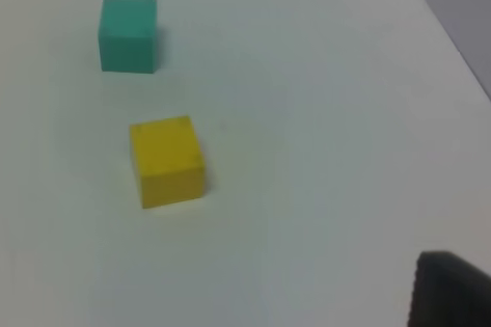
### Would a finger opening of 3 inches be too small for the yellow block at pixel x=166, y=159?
no

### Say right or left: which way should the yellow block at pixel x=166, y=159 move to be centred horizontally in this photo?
right

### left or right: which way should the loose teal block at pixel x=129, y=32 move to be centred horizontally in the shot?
right

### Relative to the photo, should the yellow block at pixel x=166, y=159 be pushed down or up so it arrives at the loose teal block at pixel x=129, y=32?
up

